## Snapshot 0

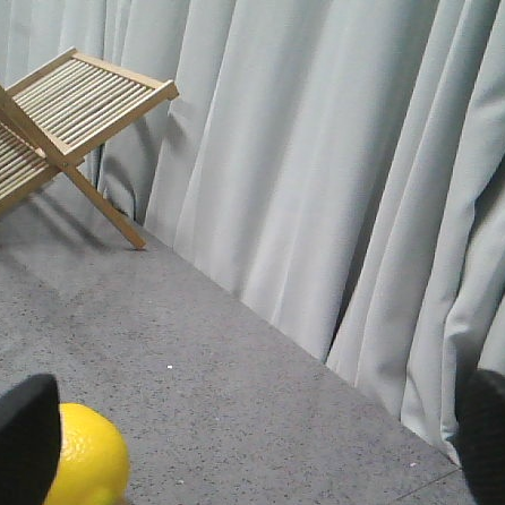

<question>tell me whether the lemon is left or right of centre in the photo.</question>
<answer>left</answer>
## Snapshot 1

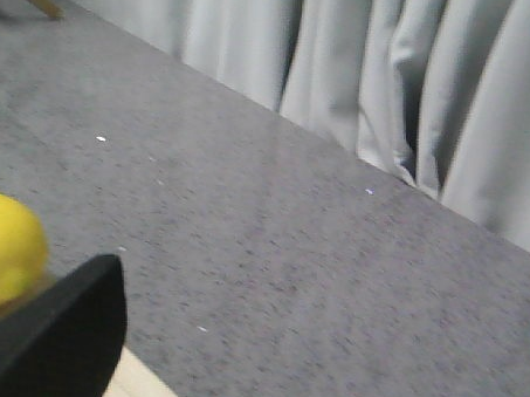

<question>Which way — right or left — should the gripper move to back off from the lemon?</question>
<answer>right</answer>
